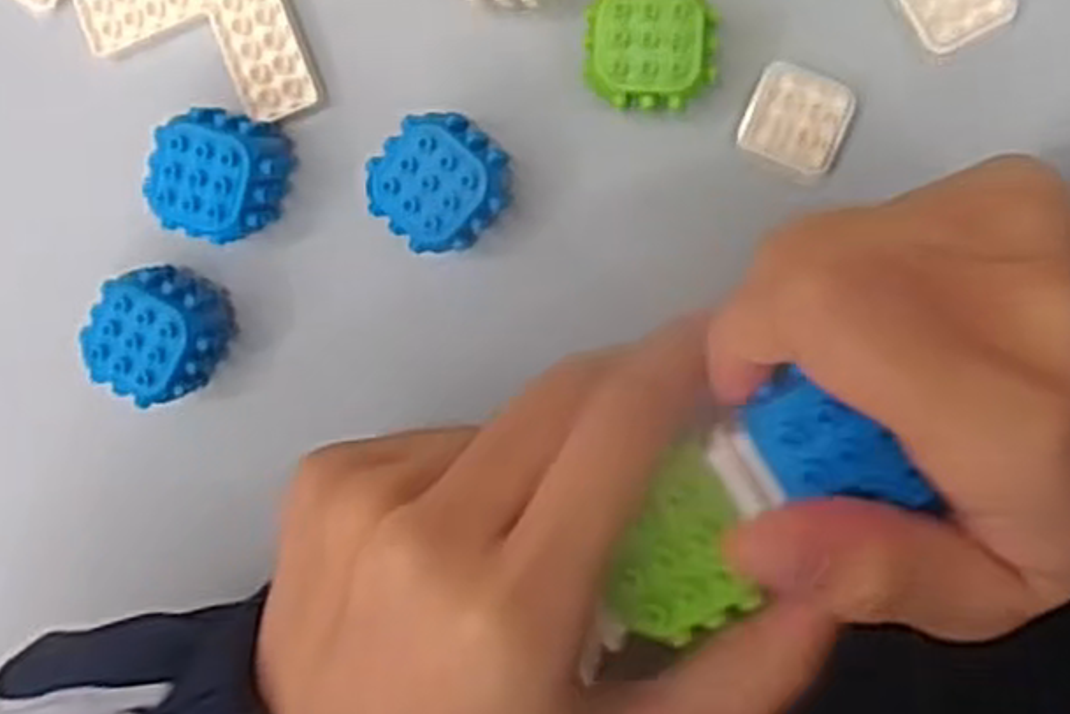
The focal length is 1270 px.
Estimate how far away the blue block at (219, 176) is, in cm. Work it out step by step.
Edges: (144, 176), (292, 176)
True size ~ 4.5 cm
Size in pixels = 292 - 144 = 148 px
Distance = focal length * true size / size in pixels = 1270 * 4.5 / 148 = 38.6 cm
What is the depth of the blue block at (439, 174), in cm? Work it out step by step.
Edges: (365, 183), (512, 183)
True size ~ 4.3 cm
Size in pixels = 512 - 365 = 147 px
Distance = focal length * true size / size in pixels = 1270 * 4.3 / 147 = 37.1 cm
